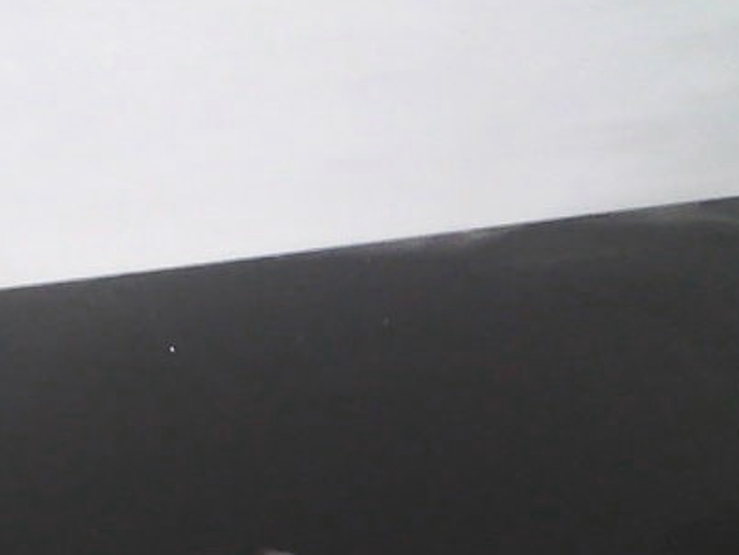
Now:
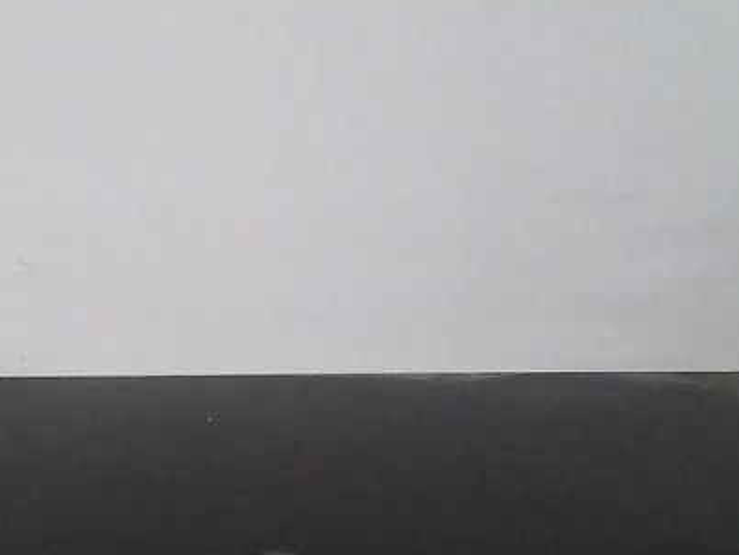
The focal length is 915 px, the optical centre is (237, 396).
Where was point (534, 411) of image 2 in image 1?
[543, 290]
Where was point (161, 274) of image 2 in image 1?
[91, 160]
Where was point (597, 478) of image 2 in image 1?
[623, 399]
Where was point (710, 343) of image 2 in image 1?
out of view
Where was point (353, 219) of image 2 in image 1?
[315, 66]
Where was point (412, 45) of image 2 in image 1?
out of view
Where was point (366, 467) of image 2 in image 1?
[358, 410]
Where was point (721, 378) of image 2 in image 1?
out of view
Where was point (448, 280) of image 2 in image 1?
[434, 127]
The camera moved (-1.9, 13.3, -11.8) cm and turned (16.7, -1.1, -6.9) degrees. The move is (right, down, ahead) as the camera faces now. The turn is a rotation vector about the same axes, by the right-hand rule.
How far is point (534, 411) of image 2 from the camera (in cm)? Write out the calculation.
Match in image 1: (543, 290)
Lens distortion: small
With the camera's turn undone = (543, 290) rotated by (-16.7, 1.1, 6.9) degrees = (562, 598)
Shift in y = 598 - 411 = 187 px
Pixels from centre = 598 - 396 = 202 px
Depth = (focal length * move down - pixels from centre * move ahead) / shift = (915 * 13.3 - 202 * (-11.8)) / 187 = (12169.5 - (-2383.6)) / 187 = 14553.1 / 187 = 77.8 cm
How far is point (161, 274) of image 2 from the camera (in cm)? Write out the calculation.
Match in image 1: (91, 160)
Lens distortion: small
With the camera's turn undone = (91, 160) rotated by (-16.7, 1.1, 6.9) degrees = (126, 417)
Shift in y = 417 - 274 = 143 px
Pixels from centre = 417 - 396 = 21 px
Depth = (focal length * move down - pixels from centre * move ahead) / shift = (915 * 13.3 - 21 * (-11.8)) / 143 = (12169.5 - (-247.8)) / 143 = 12417.3 / 143 = 86.8 cm
